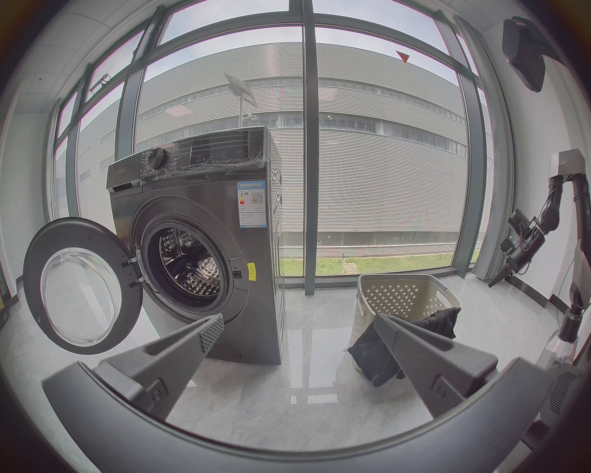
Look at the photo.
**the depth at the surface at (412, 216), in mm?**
Approximately 1041mm.

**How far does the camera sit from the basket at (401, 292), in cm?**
Approximately 62.1cm.

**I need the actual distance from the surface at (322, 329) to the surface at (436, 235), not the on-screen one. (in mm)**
Approximately 1227mm.

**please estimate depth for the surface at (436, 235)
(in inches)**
Approximately 43.2in.

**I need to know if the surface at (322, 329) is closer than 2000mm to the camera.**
Yes.

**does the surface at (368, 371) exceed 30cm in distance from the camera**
Yes.

